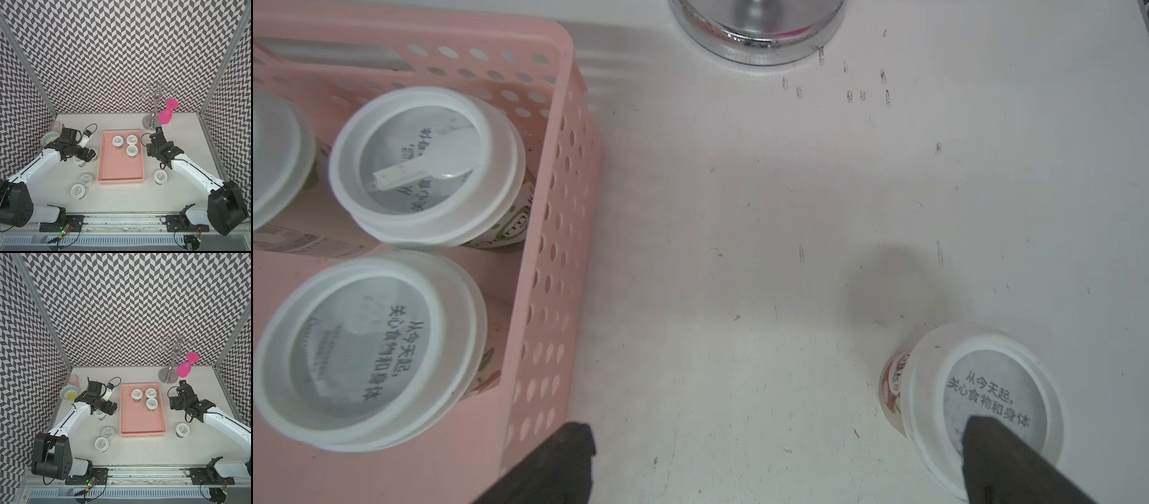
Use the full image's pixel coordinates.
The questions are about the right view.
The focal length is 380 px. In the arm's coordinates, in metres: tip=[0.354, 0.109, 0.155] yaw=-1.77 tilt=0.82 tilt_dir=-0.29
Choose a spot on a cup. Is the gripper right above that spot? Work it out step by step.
Cup: pixel (984, 390)
Spot straight below the gripper: (736, 392)
Error right in the image ≈ 0.113 m
Error up in the image ≈ 0.005 m
Image right, in the arm's axes = (cos(yaw), sin(yaw)) = (cos(-1.77), sin(-1.77)) = (-0.198, -0.980)
Image up, in the arm's axes = (-sin(yaw), cos(yaw)) = (0.980, -0.198)
Move = error right × image right + error up × image up = 0.113 × (-0.198, -0.980) + 0.005 × (0.980, -0.198) = (-0.017, -0.112) m
New position = tip + move = (0.354, 0.109) + (-0.017, -0.112) = (0.337, -0.003) m
Distance to move = √((-0.017)² + (-0.112)²) = 0.113 m
Lined up (within 0.02 m)? 0.113 ≥ 0.02, so no
